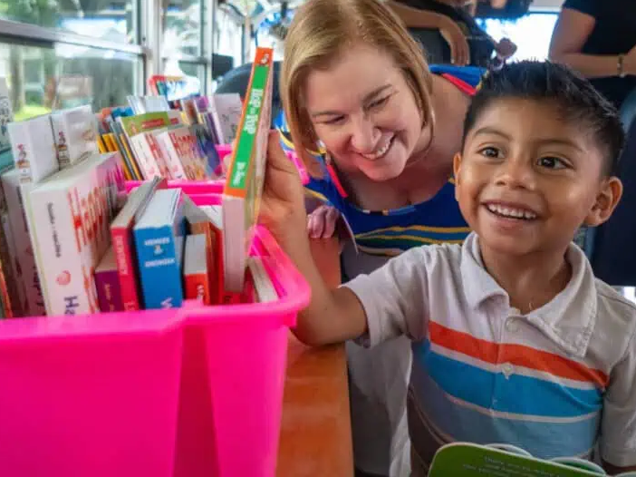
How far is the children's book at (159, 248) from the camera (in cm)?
49.6
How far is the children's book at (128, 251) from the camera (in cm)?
50.2
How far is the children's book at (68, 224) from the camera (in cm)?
48.8
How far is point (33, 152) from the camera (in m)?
0.505
